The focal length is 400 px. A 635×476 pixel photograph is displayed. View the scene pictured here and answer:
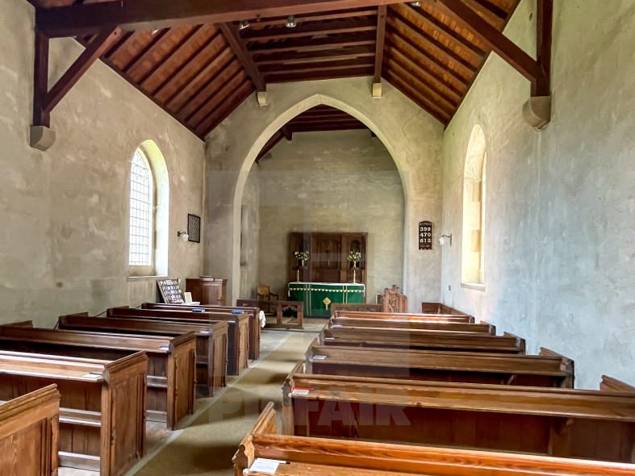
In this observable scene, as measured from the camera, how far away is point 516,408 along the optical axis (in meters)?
1.81

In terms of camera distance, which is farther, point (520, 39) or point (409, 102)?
point (409, 102)

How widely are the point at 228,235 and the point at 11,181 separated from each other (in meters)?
4.60

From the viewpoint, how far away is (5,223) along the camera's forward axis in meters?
3.77

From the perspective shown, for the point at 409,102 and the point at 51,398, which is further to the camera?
the point at 409,102

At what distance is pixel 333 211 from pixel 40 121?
25.3 feet

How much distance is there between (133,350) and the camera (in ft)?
10.6

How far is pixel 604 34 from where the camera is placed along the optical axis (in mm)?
2499

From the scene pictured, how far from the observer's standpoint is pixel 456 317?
5.10 meters

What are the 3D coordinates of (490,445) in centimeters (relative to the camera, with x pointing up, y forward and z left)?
(-107, 201, -88)

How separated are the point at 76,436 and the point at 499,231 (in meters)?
4.30

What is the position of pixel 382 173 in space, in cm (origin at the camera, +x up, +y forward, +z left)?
(172, 1097, -174)

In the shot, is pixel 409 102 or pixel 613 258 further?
pixel 409 102

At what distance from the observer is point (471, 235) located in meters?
5.93

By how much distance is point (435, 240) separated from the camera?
766cm

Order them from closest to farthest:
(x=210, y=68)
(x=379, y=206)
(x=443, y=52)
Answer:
1. (x=443, y=52)
2. (x=210, y=68)
3. (x=379, y=206)

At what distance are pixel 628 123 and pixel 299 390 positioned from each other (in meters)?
2.24

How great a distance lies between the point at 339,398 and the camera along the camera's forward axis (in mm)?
1868

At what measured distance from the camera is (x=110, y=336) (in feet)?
10.7

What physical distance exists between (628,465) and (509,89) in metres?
3.93

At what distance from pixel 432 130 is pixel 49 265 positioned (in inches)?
261

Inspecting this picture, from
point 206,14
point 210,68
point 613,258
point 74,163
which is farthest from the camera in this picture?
point 210,68

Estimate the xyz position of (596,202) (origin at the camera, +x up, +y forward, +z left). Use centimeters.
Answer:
(21, 248, -170)
